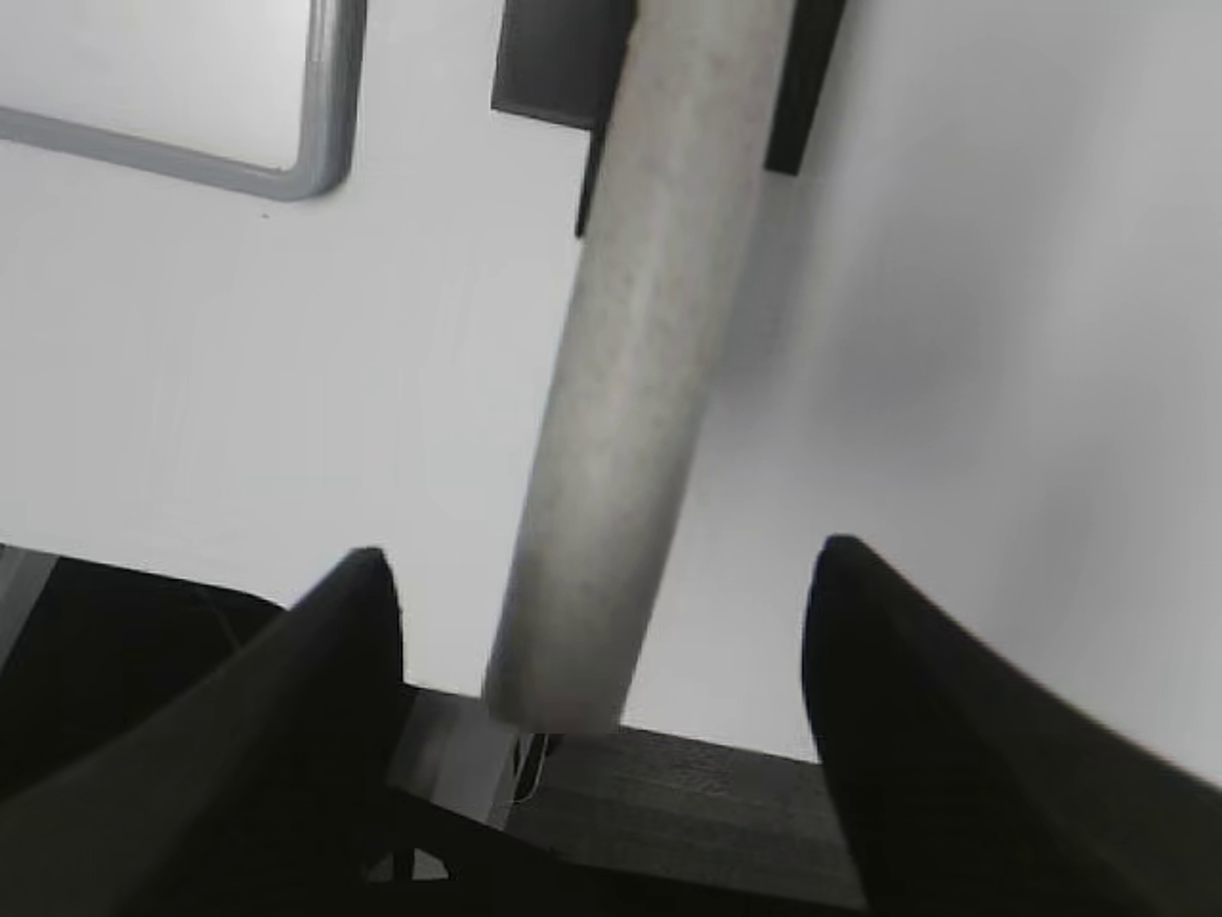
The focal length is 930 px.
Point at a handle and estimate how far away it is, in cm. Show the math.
Position in the image: (648, 342)
Edge pixels: (560, 342), (711, 376)
Apparent size = √((711 - 560)² + (376 - 342)²) = 155 px
Actual size ≈ 1.9 cm
Distance = focal length × actual size / apparent size = 930 × 1.9 / 155 = 11.4 cm
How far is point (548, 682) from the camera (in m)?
0.124
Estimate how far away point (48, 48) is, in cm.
22.9
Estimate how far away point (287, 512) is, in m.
0.289
